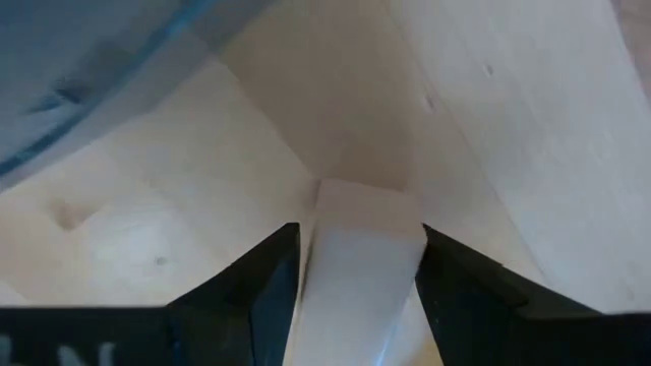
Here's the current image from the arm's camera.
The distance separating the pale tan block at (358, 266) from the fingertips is 21 millimetres.
